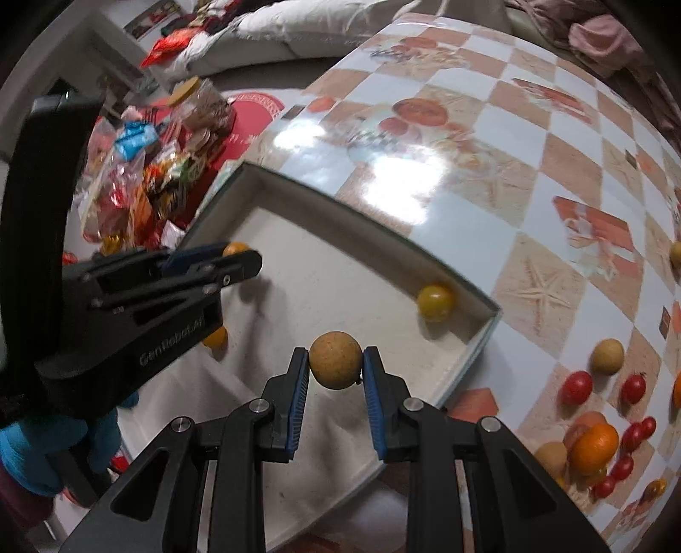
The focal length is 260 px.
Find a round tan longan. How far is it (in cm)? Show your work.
Position in the image: (335, 360)
Opposite edges: (335, 331), (335, 390)
Size in the image = 390 - 331 = 59 px
True size ≈ 2.6 cm
Distance from the camera = focal length · true size / size in the image = 260 · 2.6 / 59 = 11.5 cm
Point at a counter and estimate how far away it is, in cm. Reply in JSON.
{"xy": [468, 128], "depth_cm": 16.9}
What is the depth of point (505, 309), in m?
0.137
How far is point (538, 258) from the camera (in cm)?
13.5
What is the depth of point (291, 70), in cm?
112.2
